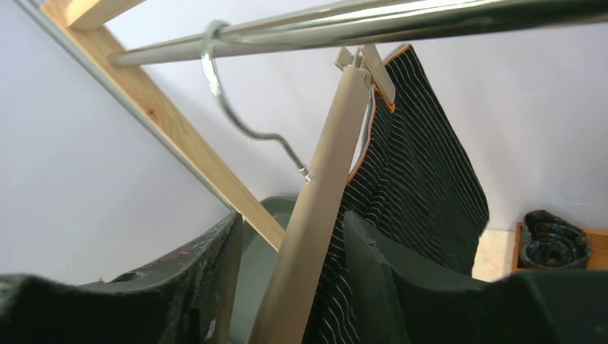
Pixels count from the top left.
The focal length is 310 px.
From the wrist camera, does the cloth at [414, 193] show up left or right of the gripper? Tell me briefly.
Right, judging by the image.

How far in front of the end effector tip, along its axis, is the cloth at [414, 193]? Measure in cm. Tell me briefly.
4.7 cm from the fingertips.

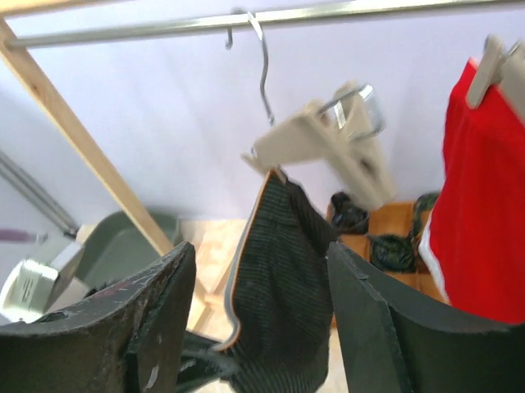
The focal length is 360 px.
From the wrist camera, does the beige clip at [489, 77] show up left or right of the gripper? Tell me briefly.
Right, judging by the image.

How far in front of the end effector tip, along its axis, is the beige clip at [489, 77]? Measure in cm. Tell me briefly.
15.6 cm from the fingertips.

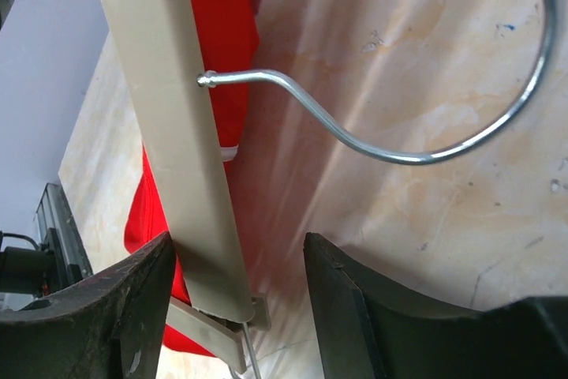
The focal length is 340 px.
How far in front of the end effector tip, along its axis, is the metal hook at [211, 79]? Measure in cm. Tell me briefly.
1.1 cm from the fingertips.

